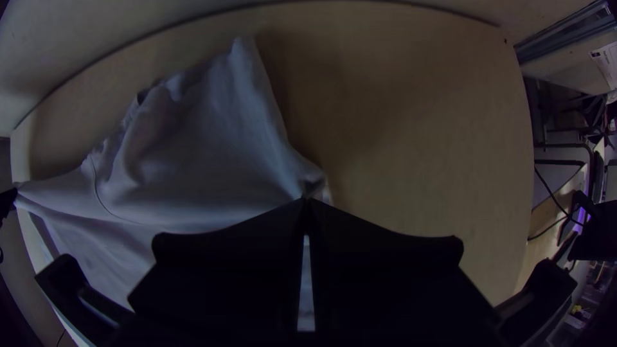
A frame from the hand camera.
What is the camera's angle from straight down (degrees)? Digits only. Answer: 6
